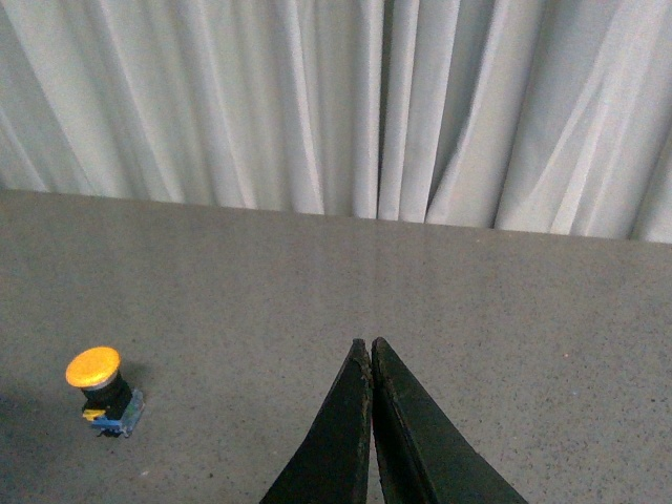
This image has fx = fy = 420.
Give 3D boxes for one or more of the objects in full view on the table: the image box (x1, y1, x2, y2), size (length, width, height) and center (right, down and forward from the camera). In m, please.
yellow and black toy: [65, 346, 145, 437], [0.037, 0.036, 0.074], [-0.184, 0.120, 0.334] m

